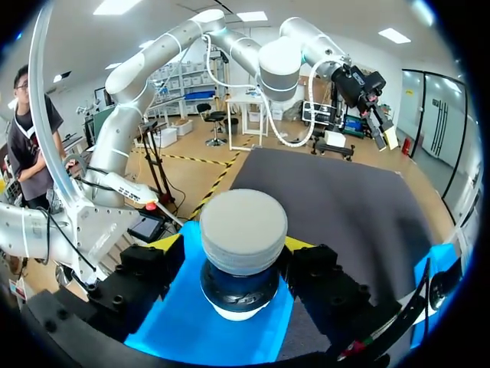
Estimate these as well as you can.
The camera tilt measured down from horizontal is 38°.
